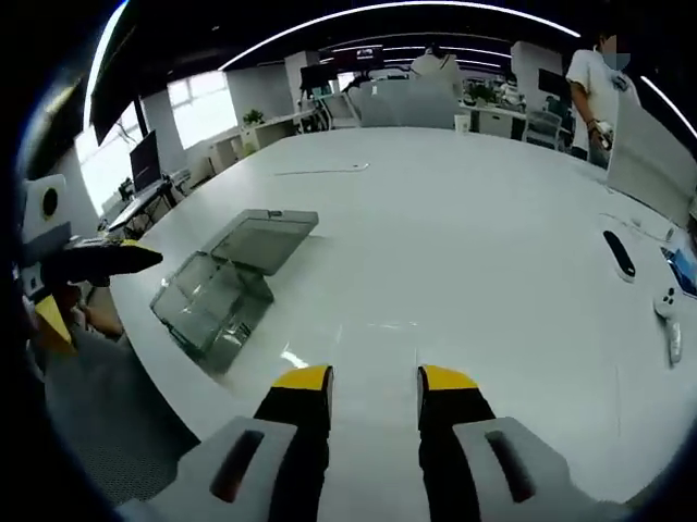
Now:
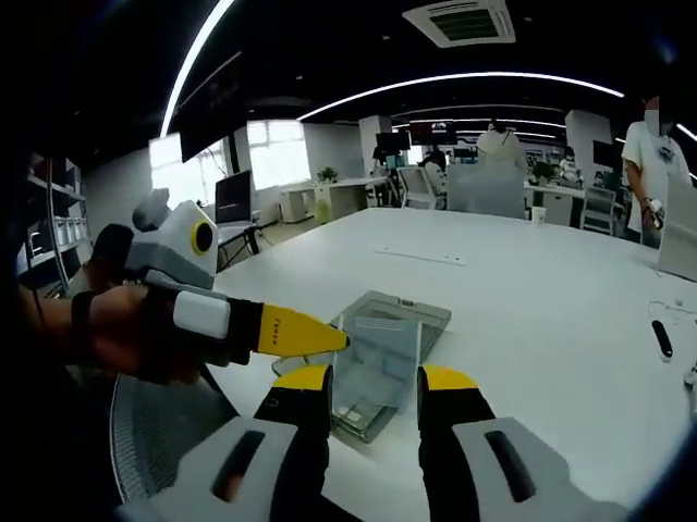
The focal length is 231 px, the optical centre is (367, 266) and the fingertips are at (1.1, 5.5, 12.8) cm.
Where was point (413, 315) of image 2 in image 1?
[281, 226]
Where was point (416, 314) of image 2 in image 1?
[284, 224]
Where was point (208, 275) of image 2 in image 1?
[61, 238]
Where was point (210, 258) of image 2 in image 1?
[59, 220]
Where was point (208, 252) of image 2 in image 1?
[55, 215]
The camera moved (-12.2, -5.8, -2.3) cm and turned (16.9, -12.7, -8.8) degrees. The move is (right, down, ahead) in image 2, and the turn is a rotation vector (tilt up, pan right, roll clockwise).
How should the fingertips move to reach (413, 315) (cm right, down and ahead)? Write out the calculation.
In image 1: (281, 226)
Lens distortion: small
With the camera's turn undone = (281, 226) rotated by (-16.9, 12.7, 8.8) degrees = (338, 287)
Disparity in x = 338 − 413 = -75 px
Pixels from centre = 338 − 367 = -29 px
Depth = (focal length × move right − pixels from centre × move ahead) / disparity = (231 × (-12.2) − (-29) × (-2.3)) / (-75) = (-2818.2 − 66.7) / (-75) = -2884.9 / (-75) = 38.5 cm
Right of the camera ≈ 7.9 cm
Down from the camera ≈ 8.6 cm
Offset = (right, down, depth) − fingertips = (7.9, 8.6, 38.5) − (1.1, 5.5, 12.8) = (6.8, 3.1, 25.7) cm
Is that point where the fingertips would close? no
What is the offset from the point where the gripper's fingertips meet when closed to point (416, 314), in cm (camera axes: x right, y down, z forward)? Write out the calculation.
In image 1: (284, 224)
Lens distortion: small
With the camera's turn undone = (284, 224) rotated by (-16.9, 12.7, 8.8) degrees = (341, 285)
Disparity in x = 341 − 416 = -75 px
Pixels from centre = 341 − 367 = -26 px
Depth = (focal length × move right − pixels from centre × move ahead) / disparity = (231 × (-12.2) − (-26) × (-2.3)) / (-75) = (-2818.2 − 59.8) / (-75) = -2878 / (-75) = 38.4 cm
Right of the camera ≈ 8.5 cm
Down from the camera ≈ 8.4 cm
Offset = (right, down, depth) − fingertips = (8.5, 8.4, 38.4) − (1.1, 5.5, 12.8) = (7.4, 2.9, 25.6) cm
Is that point where the fingertips would close? no
